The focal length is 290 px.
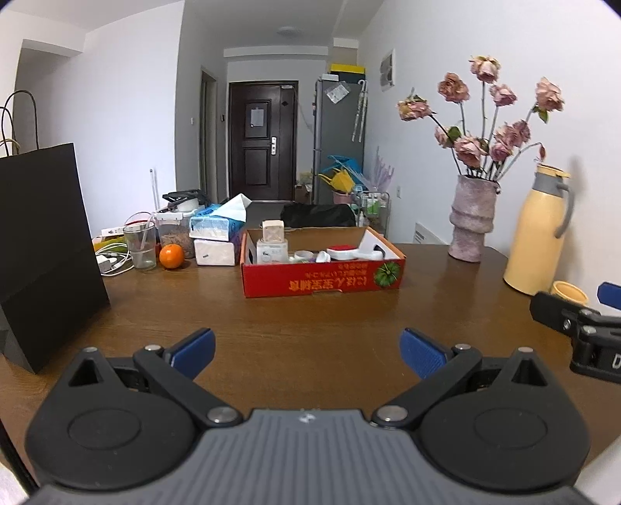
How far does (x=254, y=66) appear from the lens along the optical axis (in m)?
4.018

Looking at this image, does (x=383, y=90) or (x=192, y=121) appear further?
(x=192, y=121)

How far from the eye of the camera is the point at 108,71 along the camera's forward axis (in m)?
2.066

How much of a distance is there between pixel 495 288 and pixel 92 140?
3601 millimetres

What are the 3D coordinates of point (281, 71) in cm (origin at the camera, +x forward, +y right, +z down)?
(409.7, -45.2, -310.7)

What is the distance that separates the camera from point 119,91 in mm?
2182

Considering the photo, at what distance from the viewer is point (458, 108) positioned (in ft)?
3.753

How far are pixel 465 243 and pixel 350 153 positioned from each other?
8.654 feet

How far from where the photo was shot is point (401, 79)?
1799 millimetres

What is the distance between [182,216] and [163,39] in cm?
278.0

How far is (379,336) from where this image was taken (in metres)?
0.445

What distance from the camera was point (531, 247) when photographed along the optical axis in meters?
0.535

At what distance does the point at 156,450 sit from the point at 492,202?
84.4 cm

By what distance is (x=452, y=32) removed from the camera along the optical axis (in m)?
1.006

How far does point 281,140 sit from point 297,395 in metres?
4.828

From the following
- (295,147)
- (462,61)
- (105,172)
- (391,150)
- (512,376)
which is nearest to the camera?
(512,376)

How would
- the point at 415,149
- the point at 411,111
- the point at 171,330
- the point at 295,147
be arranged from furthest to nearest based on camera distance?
the point at 295,147
the point at 415,149
the point at 411,111
the point at 171,330

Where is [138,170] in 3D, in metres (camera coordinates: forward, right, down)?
(2.546, -1.772, -0.913)

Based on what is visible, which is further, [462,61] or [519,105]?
[462,61]

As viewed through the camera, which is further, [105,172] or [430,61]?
[105,172]

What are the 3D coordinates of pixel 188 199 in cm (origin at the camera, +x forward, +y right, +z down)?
(68.3, -30.4, -15.1)

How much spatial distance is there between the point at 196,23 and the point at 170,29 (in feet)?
1.801

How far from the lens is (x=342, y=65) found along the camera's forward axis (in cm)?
283.1
